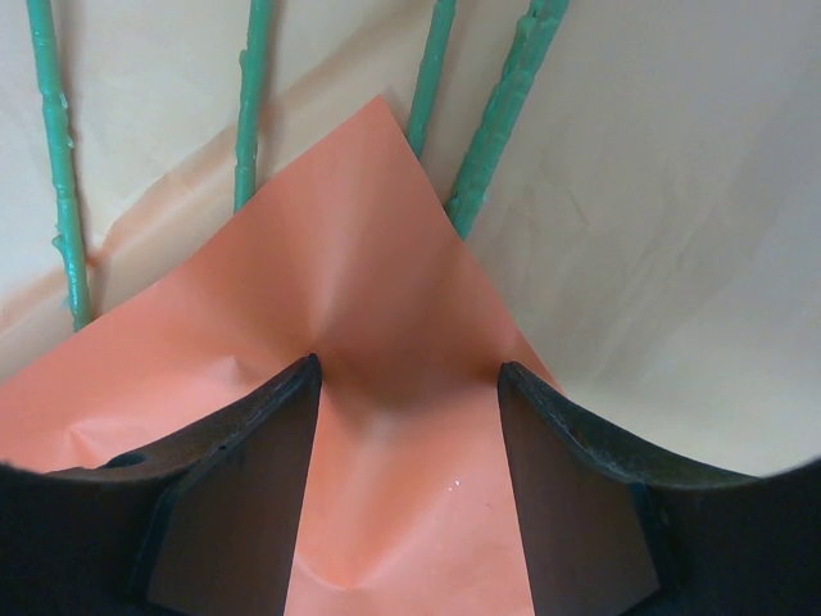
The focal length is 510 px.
If I widen the canvas only on the side opposite where the green stem at column 67, row 243 lies relative to the gripper, do I extend the left or right edge? right
If this photo were rotated 360 degrees, which side would the green stem at column 67, row 243 be on, left or right? left
